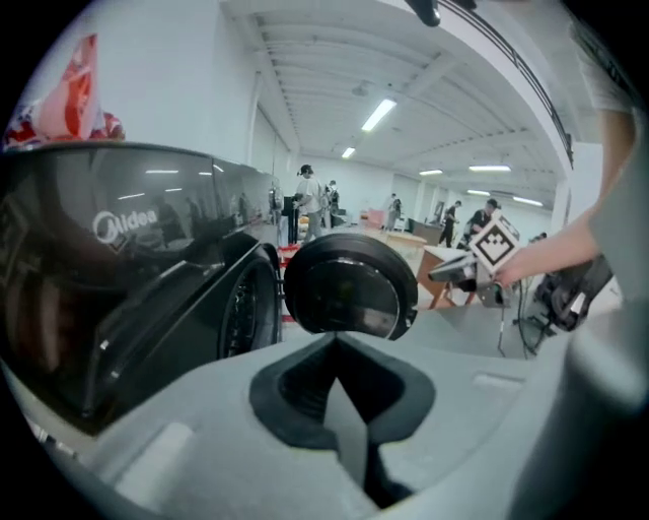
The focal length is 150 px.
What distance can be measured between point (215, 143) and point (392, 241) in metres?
3.358

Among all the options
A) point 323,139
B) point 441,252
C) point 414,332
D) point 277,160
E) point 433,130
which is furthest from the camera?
point 323,139

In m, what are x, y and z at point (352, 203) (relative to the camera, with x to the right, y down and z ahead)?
(0.819, -1.888, 5.061)

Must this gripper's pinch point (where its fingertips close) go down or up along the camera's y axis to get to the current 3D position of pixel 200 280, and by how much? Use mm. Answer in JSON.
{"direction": "up", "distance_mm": 31}

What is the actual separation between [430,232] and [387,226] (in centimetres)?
149.4

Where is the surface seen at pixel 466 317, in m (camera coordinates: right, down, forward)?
(1.255, 0.537, 1.053)

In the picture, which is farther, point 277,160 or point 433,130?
point 277,160

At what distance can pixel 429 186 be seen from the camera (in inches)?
191.11

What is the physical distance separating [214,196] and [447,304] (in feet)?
6.732

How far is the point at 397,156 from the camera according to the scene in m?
4.044

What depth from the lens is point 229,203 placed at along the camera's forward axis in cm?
16.8

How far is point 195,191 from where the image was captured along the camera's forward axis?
10.7 cm

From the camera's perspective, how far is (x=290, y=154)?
420.5 cm

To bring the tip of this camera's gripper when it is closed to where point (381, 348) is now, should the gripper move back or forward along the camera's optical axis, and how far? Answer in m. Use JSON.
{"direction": "back", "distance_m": 0.031}

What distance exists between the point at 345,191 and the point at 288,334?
5.060m

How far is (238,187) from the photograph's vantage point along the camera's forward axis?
0.185m

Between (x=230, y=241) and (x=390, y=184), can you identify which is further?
(x=390, y=184)

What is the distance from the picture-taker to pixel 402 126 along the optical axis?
7.584 feet

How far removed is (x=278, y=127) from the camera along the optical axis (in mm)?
2630

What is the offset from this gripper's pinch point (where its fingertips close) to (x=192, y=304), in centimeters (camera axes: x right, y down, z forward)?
(-13.6, -1.0, 0.2)

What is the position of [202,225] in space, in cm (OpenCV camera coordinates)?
(-12.4, -3.2, 12.4)

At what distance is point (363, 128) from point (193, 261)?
3.423m

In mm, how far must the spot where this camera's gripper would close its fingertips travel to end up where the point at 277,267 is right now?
425

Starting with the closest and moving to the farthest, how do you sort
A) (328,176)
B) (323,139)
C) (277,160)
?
(277,160), (323,139), (328,176)

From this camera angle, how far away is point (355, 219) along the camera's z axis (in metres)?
5.227

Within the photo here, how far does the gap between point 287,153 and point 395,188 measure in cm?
386.7
